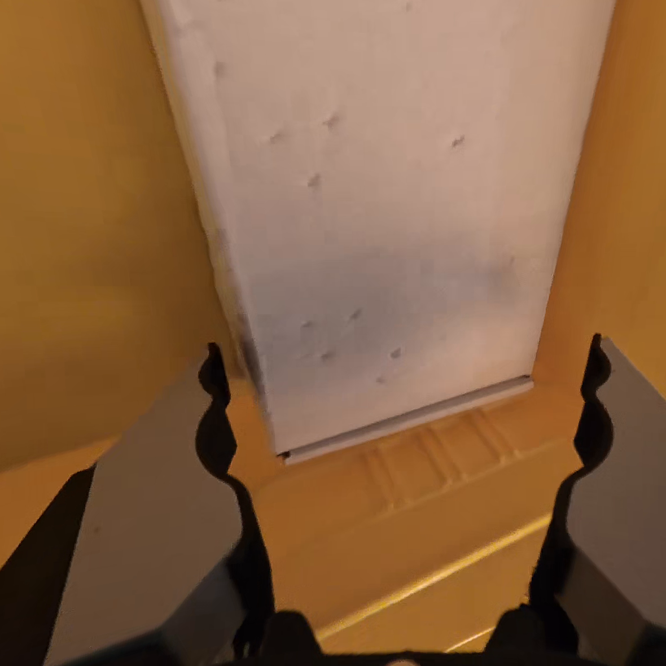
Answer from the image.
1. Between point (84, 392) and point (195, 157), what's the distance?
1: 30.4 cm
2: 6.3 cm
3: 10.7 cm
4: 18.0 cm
3
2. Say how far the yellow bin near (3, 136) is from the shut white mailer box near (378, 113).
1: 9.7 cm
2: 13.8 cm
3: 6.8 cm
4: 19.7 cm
1
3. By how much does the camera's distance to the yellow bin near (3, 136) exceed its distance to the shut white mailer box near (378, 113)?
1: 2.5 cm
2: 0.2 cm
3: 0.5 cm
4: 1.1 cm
1
